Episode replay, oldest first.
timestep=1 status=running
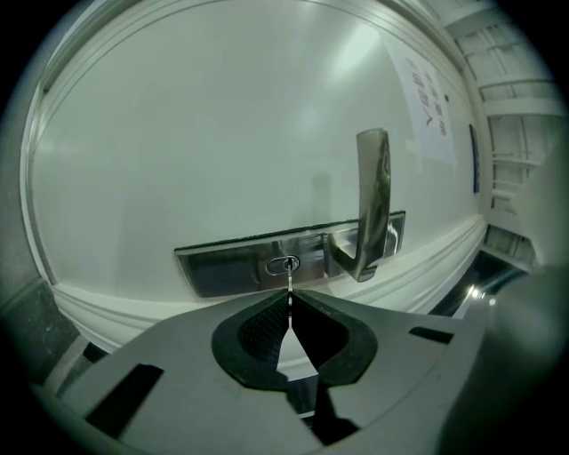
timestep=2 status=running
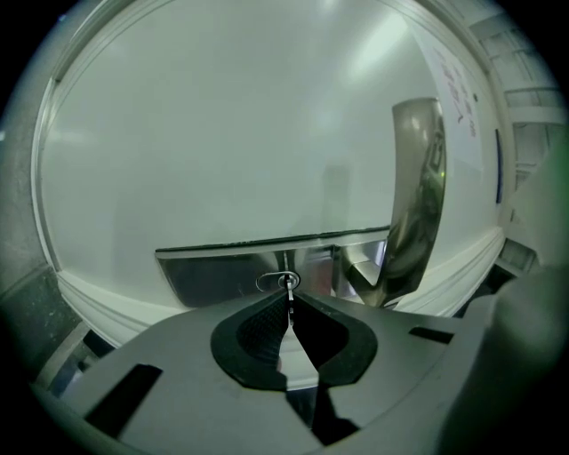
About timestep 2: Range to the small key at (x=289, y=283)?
It's 0.121 m away.

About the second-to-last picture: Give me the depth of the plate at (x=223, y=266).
0.136 m.

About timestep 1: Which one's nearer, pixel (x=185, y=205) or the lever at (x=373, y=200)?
The lever at (x=373, y=200) is closer.

